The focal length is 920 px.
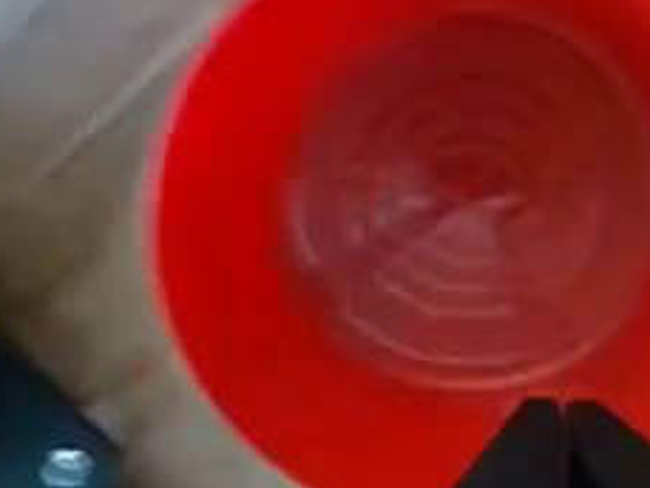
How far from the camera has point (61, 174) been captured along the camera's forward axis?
23.1 cm

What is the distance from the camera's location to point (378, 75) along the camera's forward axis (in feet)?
0.681

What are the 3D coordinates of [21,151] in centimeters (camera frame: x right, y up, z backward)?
(-6.9, 2.1, -23.1)

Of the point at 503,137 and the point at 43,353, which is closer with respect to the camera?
the point at 503,137

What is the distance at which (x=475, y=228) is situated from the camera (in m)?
0.214

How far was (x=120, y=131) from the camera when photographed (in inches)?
8.90

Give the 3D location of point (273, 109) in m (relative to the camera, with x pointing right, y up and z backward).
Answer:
(-0.010, 0.029, -0.205)

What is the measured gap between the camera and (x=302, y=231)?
21.8 cm

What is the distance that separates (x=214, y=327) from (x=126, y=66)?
2.71 inches

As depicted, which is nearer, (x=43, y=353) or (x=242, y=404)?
(x=242, y=404)

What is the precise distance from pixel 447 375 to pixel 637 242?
5.6cm

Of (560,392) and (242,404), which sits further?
(560,392)

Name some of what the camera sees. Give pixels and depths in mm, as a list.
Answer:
- red bowl (469,197): 212 mm

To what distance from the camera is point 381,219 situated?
0.711 feet

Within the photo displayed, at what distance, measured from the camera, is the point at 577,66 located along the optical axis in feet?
0.656

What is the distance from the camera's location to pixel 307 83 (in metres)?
0.206

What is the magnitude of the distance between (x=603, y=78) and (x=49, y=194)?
13.2cm

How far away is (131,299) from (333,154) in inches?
2.48
